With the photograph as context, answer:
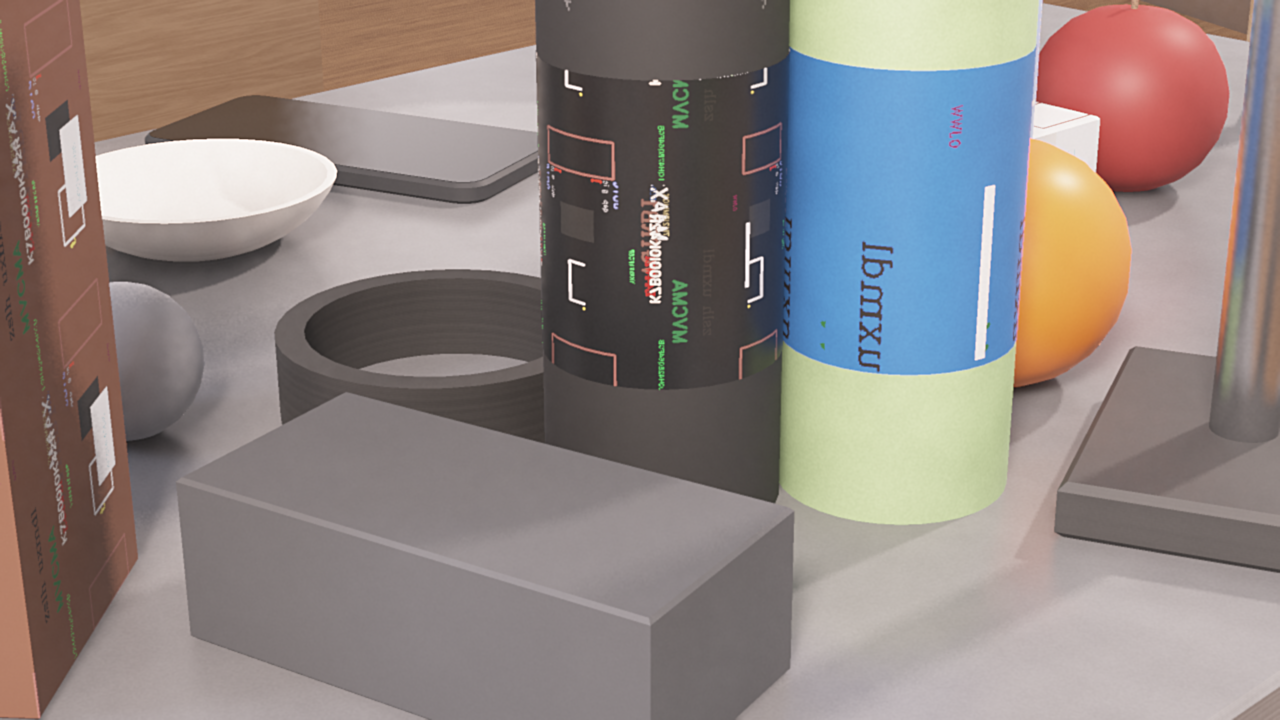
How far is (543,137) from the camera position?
495 mm

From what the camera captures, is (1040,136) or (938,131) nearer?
(938,131)

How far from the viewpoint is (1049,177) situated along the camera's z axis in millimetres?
570

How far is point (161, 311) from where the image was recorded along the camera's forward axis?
1.819ft

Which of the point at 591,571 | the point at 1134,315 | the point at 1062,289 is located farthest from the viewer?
the point at 1134,315

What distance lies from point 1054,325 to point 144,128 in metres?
2.027

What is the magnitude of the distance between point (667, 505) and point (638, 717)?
0.174 feet

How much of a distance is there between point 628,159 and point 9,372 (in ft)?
0.477

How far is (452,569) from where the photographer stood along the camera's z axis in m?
0.418

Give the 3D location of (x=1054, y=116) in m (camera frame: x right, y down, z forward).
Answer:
(0.144, -0.084, 0.727)

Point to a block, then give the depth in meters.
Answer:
(485,572), 0.414 meters

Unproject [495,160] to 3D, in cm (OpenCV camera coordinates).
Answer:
(-5.4, -7.5, 78.5)

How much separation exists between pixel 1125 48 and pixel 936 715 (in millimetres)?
367

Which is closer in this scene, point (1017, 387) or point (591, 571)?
point (591, 571)

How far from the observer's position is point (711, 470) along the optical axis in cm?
50.8

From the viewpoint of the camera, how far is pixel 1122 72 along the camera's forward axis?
2.410ft

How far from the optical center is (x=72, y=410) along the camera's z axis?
1.487ft

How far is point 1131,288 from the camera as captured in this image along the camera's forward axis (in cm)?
67.7
